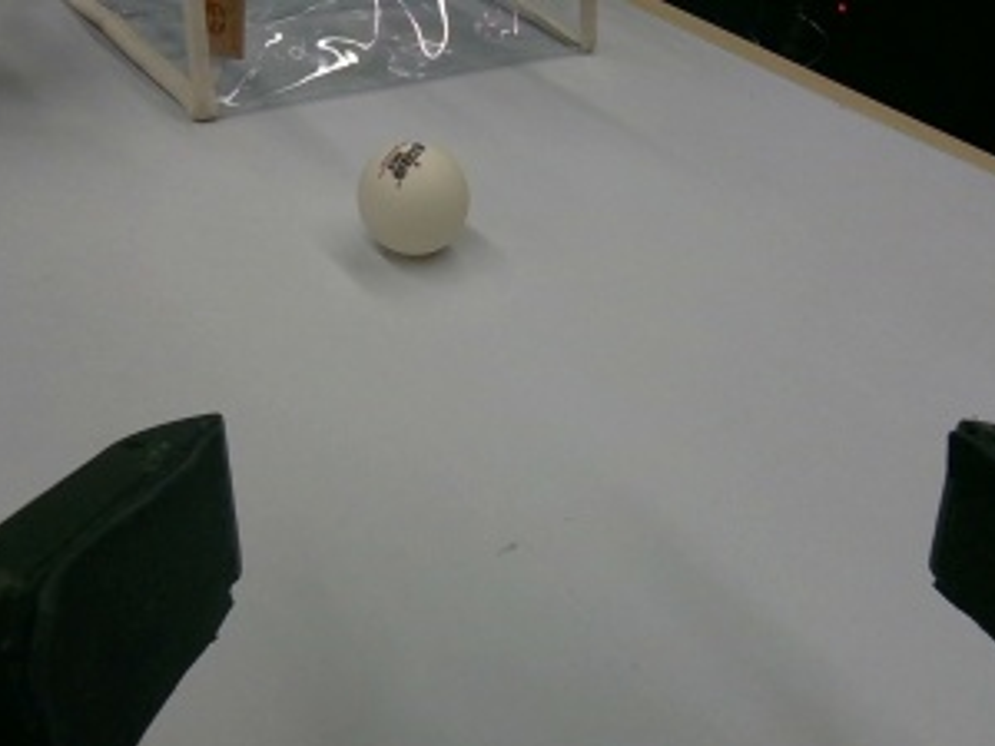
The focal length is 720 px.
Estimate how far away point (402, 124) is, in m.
0.346
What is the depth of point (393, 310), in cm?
24.7
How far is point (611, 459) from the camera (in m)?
0.213
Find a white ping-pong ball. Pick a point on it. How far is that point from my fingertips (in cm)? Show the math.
Where the fingertips would meet: at (579, 439), depth ~ 11.2 cm
White ping-pong ball: at (412, 190), depth ~ 24.1 cm
Forward = object depth - fingertip depth = 24.1 - 11.2 = 12.9 cm
Right of the fingertips ~ -4.6 cm
Down from the fingertips ~ -7.6 cm
Distance = sqrt(forward**2 + right**2 + down**2) = sqrt(12.9**2 + (-4.6)**2 + (-7.6)**2) = 15.7 cm
